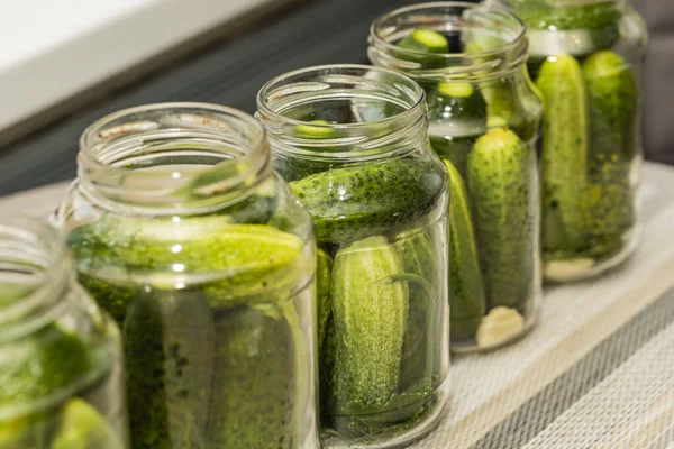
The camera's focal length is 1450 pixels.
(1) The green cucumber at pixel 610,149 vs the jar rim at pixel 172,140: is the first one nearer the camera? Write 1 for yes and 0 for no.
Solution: 0
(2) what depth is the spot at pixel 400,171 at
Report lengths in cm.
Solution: 67.1cm
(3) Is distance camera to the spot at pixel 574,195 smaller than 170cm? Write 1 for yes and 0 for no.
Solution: 1
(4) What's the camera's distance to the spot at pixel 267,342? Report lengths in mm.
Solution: 610mm
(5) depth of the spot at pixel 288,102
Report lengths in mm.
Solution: 711mm
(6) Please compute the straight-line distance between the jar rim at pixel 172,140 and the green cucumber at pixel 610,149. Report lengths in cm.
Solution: 27.9cm
